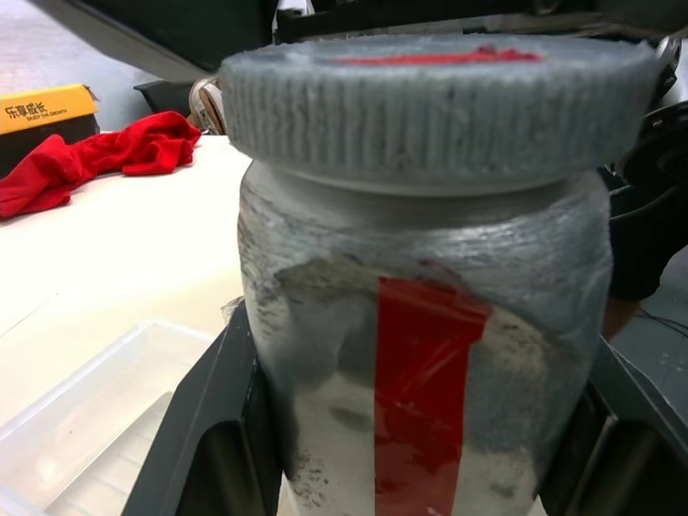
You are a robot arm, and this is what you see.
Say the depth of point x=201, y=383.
roughly 64 mm

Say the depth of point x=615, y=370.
roughly 64 mm

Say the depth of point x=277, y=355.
roughly 61 mm

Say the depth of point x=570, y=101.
roughly 45 mm

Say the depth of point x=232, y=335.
roughly 71 mm

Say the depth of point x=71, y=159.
roughly 549 mm

